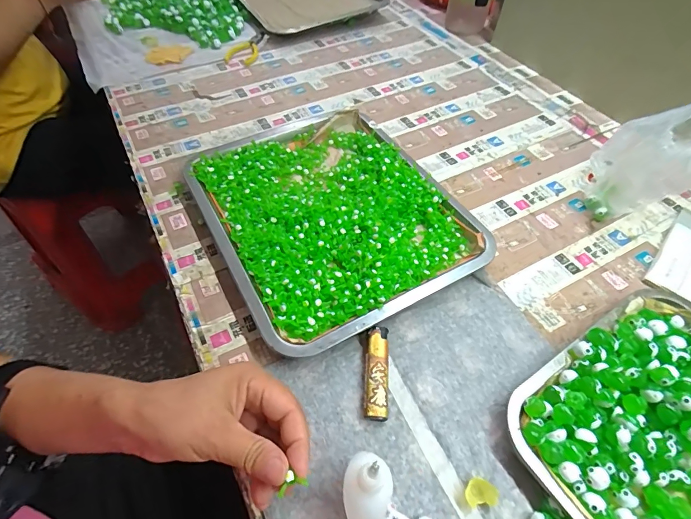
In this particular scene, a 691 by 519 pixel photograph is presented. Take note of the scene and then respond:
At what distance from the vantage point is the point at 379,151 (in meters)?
0.487

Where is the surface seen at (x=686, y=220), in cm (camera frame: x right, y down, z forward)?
(40.0, -4.6, 45.0)

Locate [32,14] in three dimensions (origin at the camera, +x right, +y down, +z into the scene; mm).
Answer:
(-548, -429, 671)

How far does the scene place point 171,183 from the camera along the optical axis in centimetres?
48.6

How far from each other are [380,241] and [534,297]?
6.57 inches

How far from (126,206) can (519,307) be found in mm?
1262

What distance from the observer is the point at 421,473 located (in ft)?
0.955

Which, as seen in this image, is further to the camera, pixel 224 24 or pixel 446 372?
pixel 224 24

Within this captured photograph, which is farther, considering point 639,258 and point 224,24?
point 224,24

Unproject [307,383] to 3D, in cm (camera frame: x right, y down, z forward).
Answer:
(-3.3, 10.7, 33.0)

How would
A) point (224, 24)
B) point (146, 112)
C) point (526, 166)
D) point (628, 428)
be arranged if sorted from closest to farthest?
point (628, 428), point (526, 166), point (146, 112), point (224, 24)

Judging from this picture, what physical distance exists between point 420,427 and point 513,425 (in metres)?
0.071

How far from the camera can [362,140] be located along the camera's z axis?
511 millimetres

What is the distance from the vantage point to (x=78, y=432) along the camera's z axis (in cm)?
26.0

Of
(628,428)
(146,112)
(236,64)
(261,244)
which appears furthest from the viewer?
(236,64)

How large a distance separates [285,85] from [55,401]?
547 mm

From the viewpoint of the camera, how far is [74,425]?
258 millimetres

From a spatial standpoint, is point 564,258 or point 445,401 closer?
point 445,401

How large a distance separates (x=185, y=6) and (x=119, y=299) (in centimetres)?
81.8

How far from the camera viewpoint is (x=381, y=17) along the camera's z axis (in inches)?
30.84

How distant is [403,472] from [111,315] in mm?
1167

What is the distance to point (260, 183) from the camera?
0.465 meters

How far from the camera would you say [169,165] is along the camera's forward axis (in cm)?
50.9
